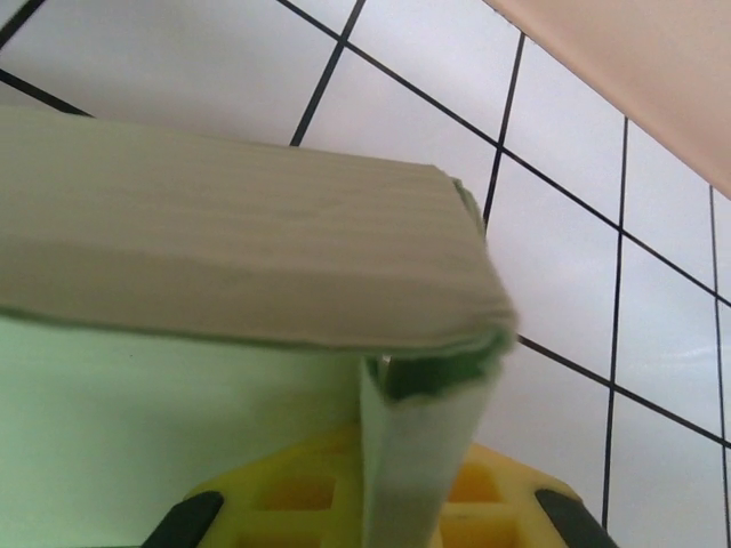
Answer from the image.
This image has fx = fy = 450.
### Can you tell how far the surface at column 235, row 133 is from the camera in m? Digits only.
0.178

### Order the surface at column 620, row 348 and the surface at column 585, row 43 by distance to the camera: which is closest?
surface at column 620, row 348

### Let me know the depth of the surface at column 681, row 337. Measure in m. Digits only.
0.279

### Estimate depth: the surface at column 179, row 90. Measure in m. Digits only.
0.172

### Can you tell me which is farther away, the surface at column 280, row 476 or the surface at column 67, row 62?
surface at column 67, row 62

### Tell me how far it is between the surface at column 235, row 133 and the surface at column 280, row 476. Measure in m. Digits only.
0.144

